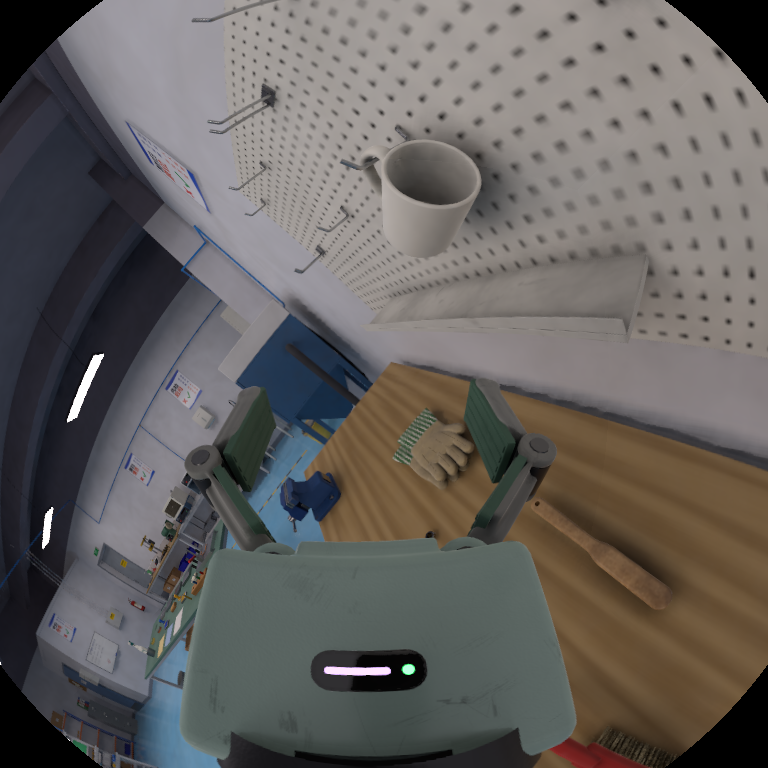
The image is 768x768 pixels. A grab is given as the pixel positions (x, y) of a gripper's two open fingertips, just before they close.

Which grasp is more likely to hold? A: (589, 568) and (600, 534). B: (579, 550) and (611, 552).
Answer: A

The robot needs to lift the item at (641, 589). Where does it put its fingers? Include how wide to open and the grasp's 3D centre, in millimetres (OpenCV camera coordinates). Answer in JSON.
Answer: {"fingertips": [[587, 566], [610, 537]], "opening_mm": 49, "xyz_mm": [291, 228, 263]}

